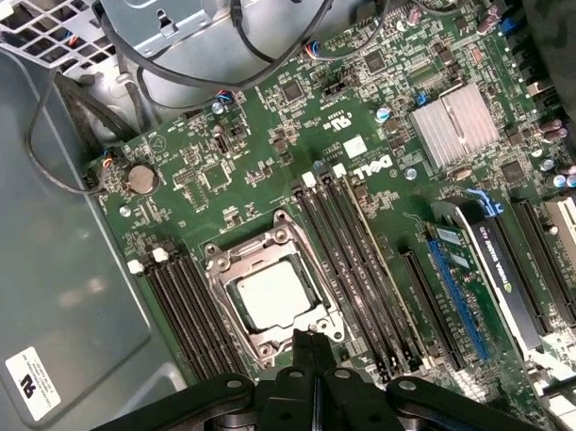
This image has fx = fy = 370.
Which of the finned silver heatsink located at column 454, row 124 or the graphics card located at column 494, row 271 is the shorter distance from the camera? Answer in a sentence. Comparing how far the finned silver heatsink located at column 454, row 124 and the graphics card located at column 494, row 271 are from the camera, the nearer is the graphics card.
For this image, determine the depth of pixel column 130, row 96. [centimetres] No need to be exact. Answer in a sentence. In this image, the depth of pixel column 130, row 96 is roughly 29 cm.
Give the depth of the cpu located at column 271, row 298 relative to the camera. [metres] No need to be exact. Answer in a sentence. The cpu located at column 271, row 298 appears at a camera distance of 0.27 m.
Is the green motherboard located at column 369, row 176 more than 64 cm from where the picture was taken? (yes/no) No.
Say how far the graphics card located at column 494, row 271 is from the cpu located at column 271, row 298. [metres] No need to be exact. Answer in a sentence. Measured in 3D, the distance from the graphics card located at column 494, row 271 to the cpu located at column 271, row 298 is 0.14 m.
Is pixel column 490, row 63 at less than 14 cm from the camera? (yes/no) No.
